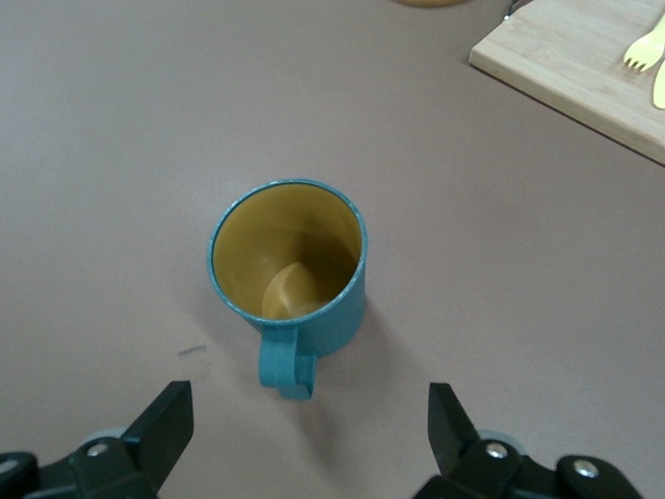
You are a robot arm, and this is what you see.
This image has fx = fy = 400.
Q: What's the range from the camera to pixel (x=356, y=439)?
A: 9.8 inches
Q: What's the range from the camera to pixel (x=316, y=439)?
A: 9.9 inches
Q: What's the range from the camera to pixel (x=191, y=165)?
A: 14.2 inches
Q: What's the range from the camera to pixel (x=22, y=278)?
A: 12.6 inches
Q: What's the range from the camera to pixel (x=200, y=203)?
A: 13.4 inches
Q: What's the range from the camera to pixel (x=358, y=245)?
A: 8.9 inches
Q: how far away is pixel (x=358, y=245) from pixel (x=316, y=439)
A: 4.9 inches
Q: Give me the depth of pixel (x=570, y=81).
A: 13.8 inches
